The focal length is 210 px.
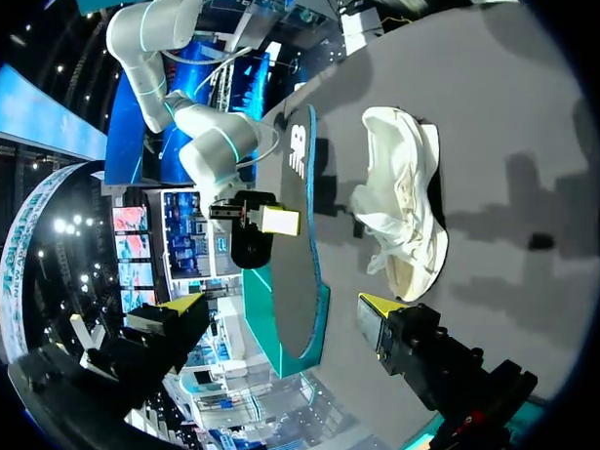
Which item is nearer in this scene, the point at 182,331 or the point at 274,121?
the point at 182,331

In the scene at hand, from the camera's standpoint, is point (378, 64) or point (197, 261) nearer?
point (378, 64)

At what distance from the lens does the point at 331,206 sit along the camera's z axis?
0.505 m

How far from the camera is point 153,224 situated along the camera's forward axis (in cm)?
521.2

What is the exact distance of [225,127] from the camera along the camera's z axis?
0.359 metres

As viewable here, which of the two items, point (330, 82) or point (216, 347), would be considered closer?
point (330, 82)

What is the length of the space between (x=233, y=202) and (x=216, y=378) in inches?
230.82

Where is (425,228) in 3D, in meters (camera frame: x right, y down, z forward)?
(0.163, 0.005, 0.233)

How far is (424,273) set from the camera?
0.244 m

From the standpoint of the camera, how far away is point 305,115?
175mm

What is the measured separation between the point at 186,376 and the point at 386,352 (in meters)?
6.078

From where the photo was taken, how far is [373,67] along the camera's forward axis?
0.327m

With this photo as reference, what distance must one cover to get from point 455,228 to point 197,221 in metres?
6.207

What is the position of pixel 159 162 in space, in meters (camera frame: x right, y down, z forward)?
(-1.645, -0.735, 1.943)

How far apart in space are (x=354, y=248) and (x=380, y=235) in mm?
190

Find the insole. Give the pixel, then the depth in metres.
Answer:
(294, 272), 0.195 metres

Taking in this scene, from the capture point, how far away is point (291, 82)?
203.8cm

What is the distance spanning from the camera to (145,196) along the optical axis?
4.958m
